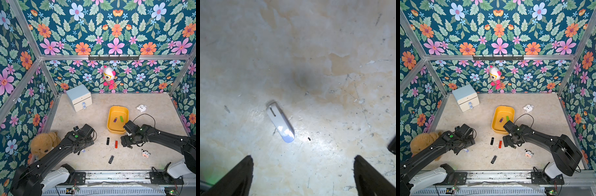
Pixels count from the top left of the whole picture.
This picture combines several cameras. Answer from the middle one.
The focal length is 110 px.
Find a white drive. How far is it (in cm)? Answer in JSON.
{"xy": [280, 121], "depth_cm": 15.6}
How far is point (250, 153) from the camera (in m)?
0.17
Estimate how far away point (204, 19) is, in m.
0.14
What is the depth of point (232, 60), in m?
0.15
